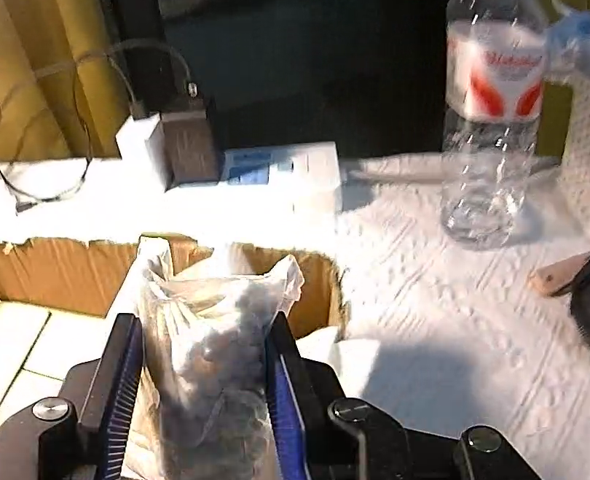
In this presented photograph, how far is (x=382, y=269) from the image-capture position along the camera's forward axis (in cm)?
31.9

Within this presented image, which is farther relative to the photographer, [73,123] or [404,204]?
[73,123]

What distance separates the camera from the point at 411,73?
74.9 cm

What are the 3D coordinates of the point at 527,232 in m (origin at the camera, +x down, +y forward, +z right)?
(-0.003, 0.333, 0.193)

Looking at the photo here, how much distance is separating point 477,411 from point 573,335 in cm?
9.2

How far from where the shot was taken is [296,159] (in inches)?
15.51

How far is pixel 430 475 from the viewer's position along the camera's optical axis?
0.071 meters

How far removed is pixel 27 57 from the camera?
19.10 inches

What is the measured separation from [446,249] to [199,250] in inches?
7.47

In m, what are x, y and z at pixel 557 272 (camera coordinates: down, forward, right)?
(0.026, 0.288, 0.195)

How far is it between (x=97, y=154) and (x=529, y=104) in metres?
0.557

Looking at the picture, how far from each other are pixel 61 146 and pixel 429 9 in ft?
2.114

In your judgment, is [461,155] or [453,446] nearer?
[453,446]

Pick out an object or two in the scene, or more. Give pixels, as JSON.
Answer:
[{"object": "water bottle", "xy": [490, 80]}]

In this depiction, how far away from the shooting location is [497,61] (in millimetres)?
235

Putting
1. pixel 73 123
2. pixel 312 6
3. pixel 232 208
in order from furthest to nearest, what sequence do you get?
pixel 312 6 > pixel 73 123 > pixel 232 208

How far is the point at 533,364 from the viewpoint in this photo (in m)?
0.245

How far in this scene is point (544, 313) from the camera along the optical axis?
0.893ft
